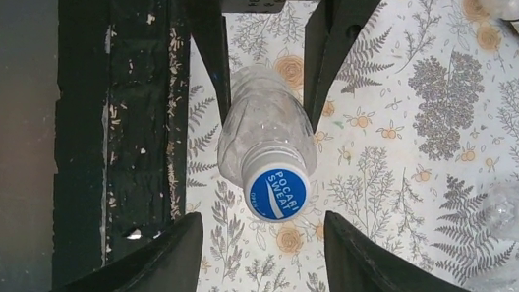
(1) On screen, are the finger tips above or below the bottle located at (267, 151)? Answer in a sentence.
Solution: In the picture, the finger tips are below the bottle located at (267, 151).
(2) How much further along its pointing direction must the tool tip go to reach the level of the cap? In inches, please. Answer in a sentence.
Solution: Along the tool axis, the cap sits beyond the tool tip by 0.9 inches.
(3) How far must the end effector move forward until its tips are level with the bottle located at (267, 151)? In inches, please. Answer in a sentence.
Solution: The axial distance from the jaws to the bottle located at (267, 151) is 1.6 inches.
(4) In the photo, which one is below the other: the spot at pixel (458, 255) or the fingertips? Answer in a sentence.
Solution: The spot at pixel (458, 255) appears below the fingertips in the photo.
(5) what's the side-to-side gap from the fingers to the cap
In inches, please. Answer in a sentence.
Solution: The left/right displacement of the cap relative to the tool tip is 0.2 inches to the right.
